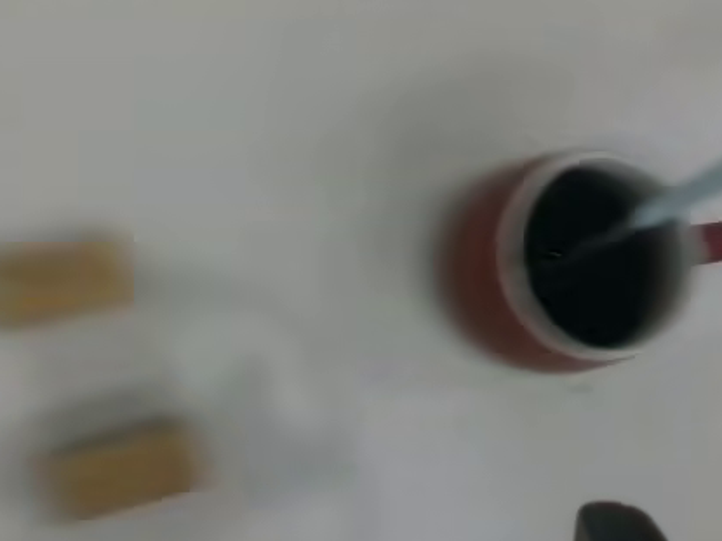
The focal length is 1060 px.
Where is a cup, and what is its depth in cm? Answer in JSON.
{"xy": [543, 320], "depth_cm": 43.5}
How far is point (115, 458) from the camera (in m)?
0.43
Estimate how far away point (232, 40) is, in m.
0.47
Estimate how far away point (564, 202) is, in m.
0.45
